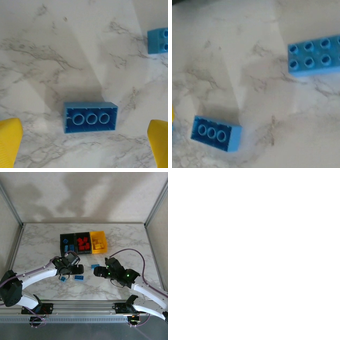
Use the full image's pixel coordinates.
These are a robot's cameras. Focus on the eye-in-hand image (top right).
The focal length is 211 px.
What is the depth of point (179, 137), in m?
0.316
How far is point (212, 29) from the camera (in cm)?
30.4
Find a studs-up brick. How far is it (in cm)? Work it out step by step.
Position in the image: (321, 54)
Edge pixels: (319, 38), (322, 72)
Apparent size = sqrt((322 - 319)**2 + (72 - 38)**2) = 34 px
Real size ~ 3.3 cm
Distance = focal length * real size / apparent size = 211 * 3.3 / 34 = 20.5 cm
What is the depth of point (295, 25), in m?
0.240
